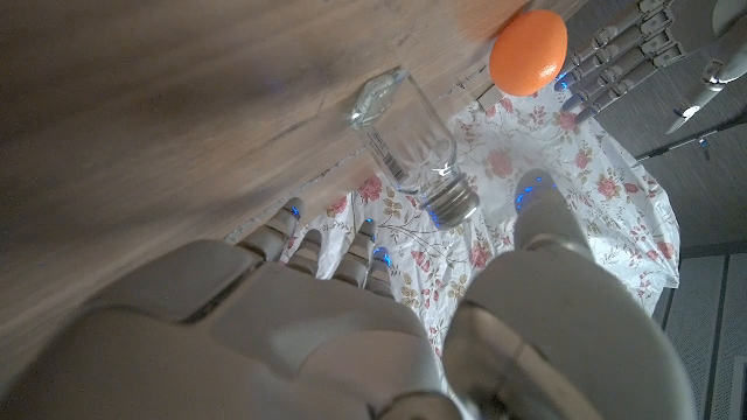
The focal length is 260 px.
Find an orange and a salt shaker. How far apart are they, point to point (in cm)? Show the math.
Orange: at (528, 54), depth ≈ 26.3 cm
Salt shaker: at (398, 124), depth ≈ 16.3 cm
Difference across the image ≈ 17.0 cm
Depth difference = 26.3 - 16.3 = 10.0 cm
Distance = sqrt(difference across the image^2 + depth difference^2) = sqrt(17.0^2 + 10.0^2) = 19.7 cm
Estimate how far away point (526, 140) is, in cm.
83.7
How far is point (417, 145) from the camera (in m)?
0.162
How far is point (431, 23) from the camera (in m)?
0.148
